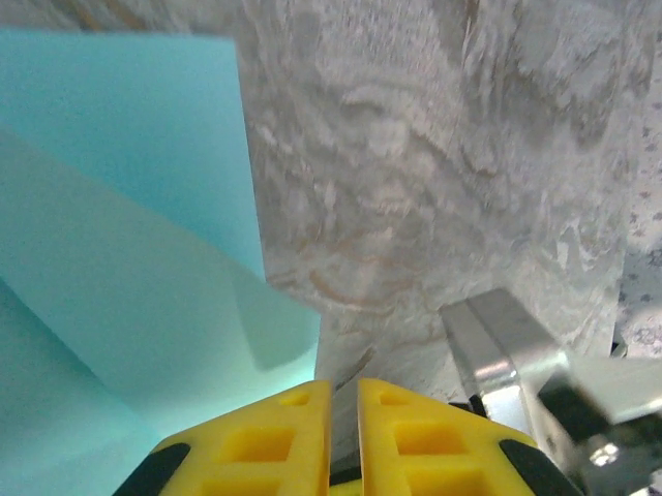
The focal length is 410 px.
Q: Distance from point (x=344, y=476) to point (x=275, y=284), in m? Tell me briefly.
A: approx 0.078 m
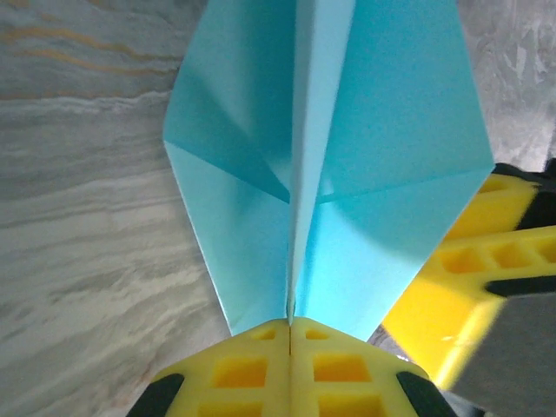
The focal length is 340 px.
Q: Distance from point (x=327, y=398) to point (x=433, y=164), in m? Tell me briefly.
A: approx 0.053 m
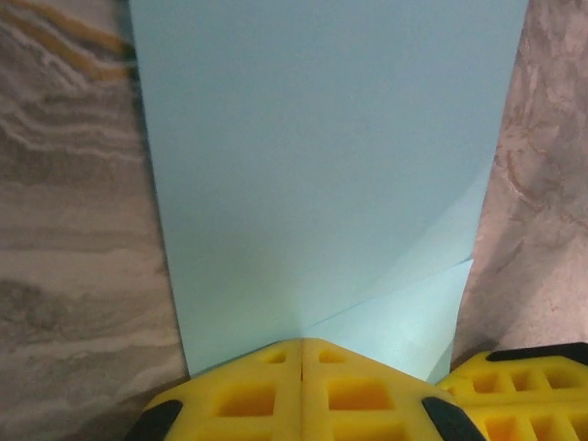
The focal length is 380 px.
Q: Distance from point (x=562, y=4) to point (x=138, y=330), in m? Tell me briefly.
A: approx 0.171 m
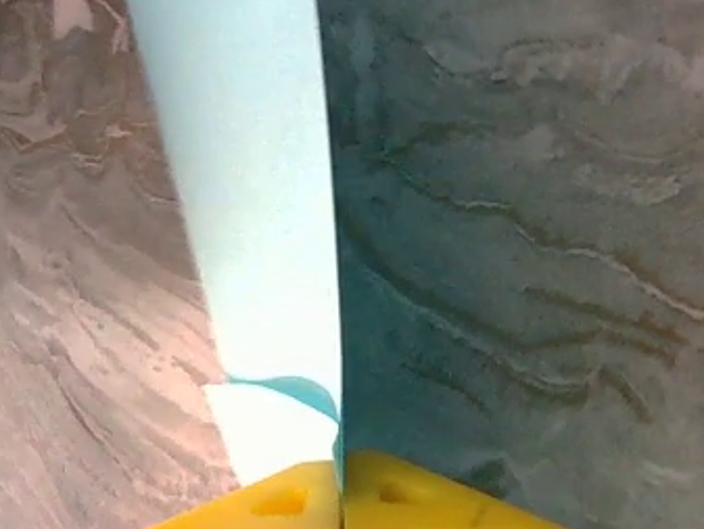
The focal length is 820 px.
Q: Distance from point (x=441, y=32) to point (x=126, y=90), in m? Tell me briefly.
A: approx 0.094 m
